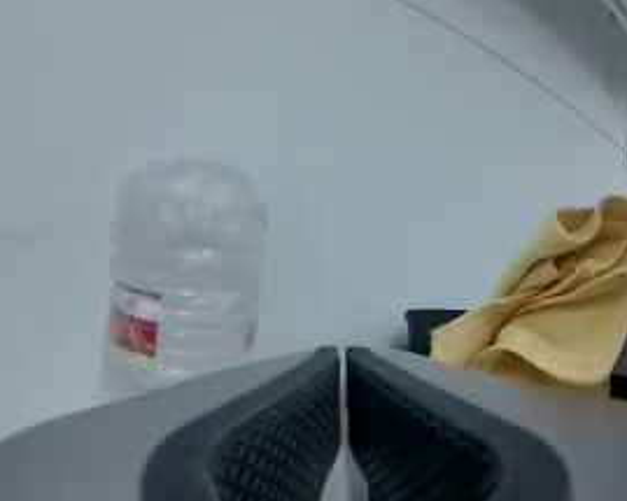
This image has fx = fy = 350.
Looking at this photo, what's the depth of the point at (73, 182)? About 61.0 centimeters
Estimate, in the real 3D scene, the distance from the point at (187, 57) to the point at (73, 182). About 36.6 centimeters
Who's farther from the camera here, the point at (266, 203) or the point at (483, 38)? The point at (483, 38)
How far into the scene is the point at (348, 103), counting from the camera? About 87.0 centimeters
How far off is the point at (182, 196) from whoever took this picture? About 47.0 centimeters
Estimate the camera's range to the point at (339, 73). About 85.5 centimeters
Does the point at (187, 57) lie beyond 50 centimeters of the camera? Yes
